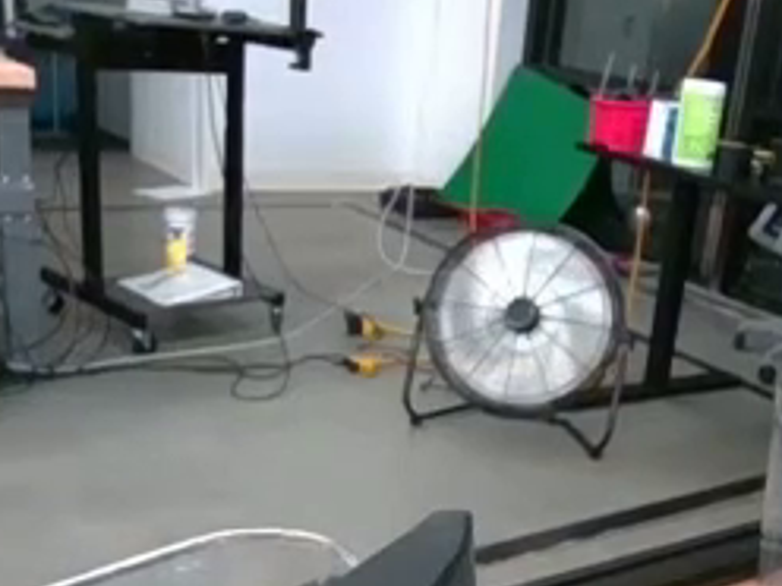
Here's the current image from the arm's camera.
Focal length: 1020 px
**Question:** Left or right: in which direction does the round fan need to move to be horizontally centred, with the camera kept still?
**Answer:** left

**Question:** Considering only width, is the round fan narrow enough to pass between fingers opened to 90 centimeters? (yes/no)
**Answer:** yes

